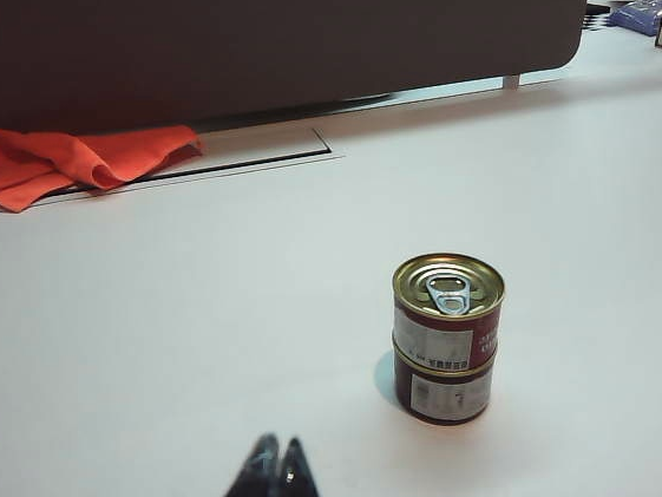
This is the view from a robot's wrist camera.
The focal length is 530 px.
Input: How much distance separates the camera from point (471, 21), in meters? Answer in JSON.
Output: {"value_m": 0.714}
Input: Point (267, 181) and point (342, 233): which of them is farther from the lens? Answer in JSON.
Output: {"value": "point (267, 181)"}
Input: Next, the distance between point (446, 211) and point (471, 21). (in meters) Answer in JSON.
Output: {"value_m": 0.364}
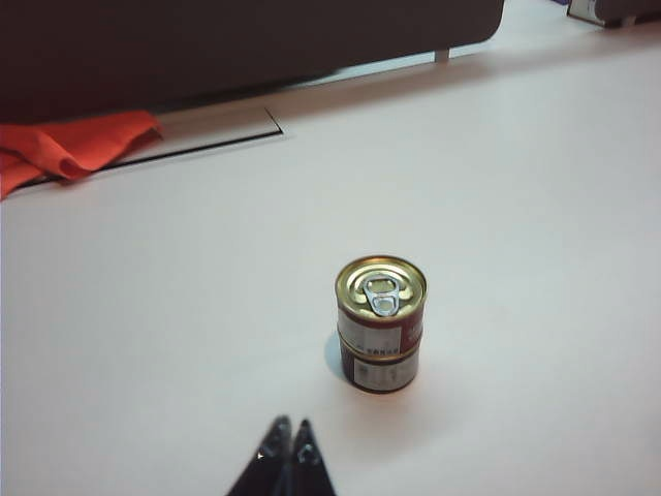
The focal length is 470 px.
Input: How much distance separates the camera from point (492, 218), in meters? Answer in JSON.
Output: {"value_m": 0.445}
Input: Point (498, 132) and point (489, 62): which of them is farther from the lens? Answer in JSON.
Output: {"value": "point (489, 62)"}
Input: Next, the distance between point (498, 132) and point (541, 301). (in meters) Answer in JSON.
Output: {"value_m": 0.290}
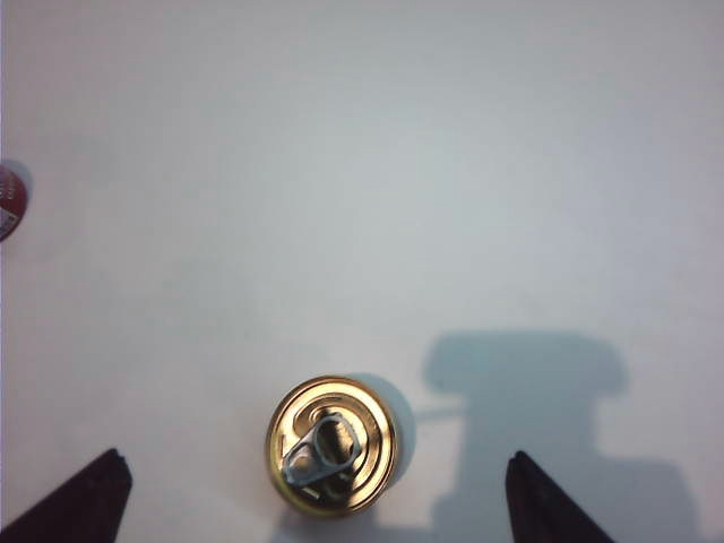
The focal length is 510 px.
Input: How much distance separates the camera from point (379, 123), in meters? Answer in JSON.
Output: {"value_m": 0.296}
Input: Point (50, 266) and point (636, 359): which of them is farther from the lens? Answer in JSON.
Output: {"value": "point (50, 266)"}
Input: Next, the distance between point (459, 173) and point (593, 258). (in meters) Answer in JSON.
Output: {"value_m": 0.081}
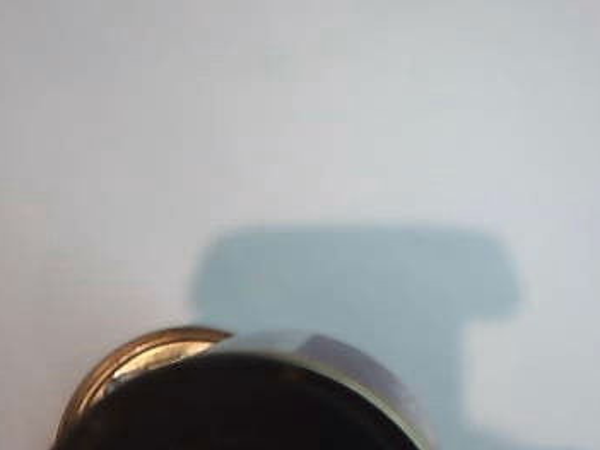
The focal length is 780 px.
Input: How much distance separates the camera from point (467, 149), in meters? Answer in JSON.
Output: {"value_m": 0.223}
Input: Next, the distance between point (329, 148) and point (455, 245). (in meters) Answer in JSON.
Output: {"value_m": 0.046}
